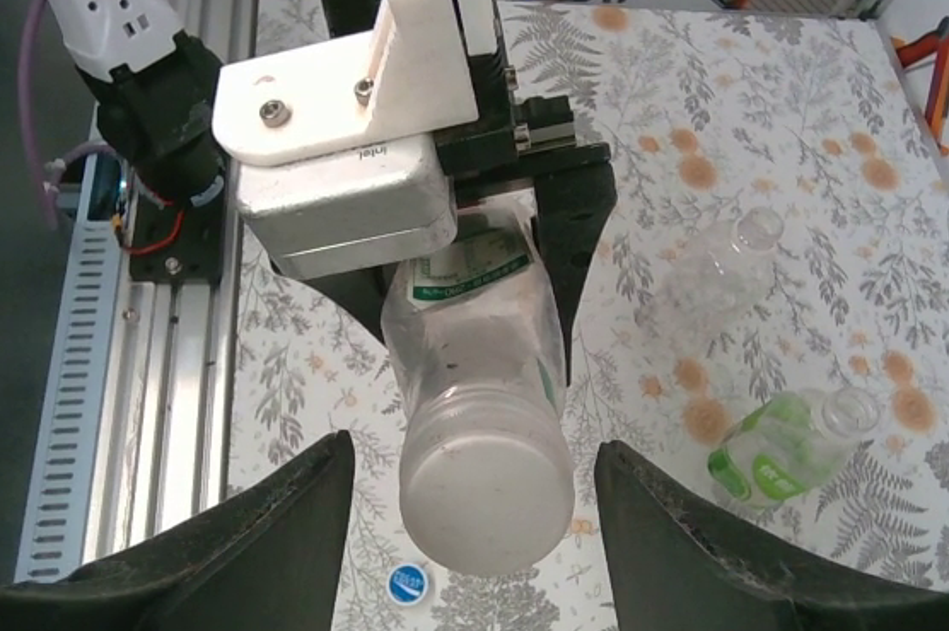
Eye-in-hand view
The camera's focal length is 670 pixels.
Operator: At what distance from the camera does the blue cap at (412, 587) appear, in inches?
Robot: 18.2 inches
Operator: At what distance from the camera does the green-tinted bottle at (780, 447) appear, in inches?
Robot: 17.1 inches
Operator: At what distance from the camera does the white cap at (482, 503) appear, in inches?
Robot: 5.8 inches
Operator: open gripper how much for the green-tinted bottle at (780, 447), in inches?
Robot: 2.4 inches
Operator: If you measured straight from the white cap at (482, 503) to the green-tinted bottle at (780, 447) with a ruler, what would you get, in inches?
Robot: 13.7 inches
